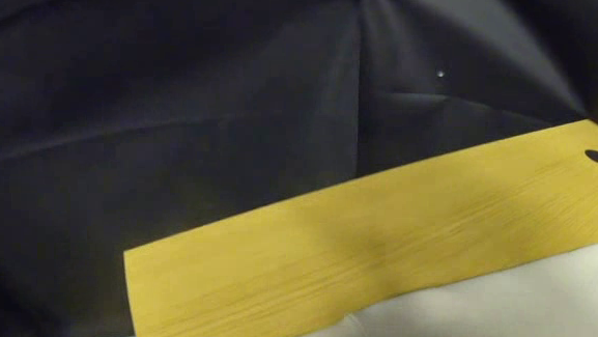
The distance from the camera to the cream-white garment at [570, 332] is 13.4 cm.
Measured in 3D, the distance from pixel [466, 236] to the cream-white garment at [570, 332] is 12.0 cm.
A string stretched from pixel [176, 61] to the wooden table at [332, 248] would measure 45.9 cm.
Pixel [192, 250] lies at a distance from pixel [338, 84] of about 46.1 cm.
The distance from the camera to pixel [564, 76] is 43.5 cm.
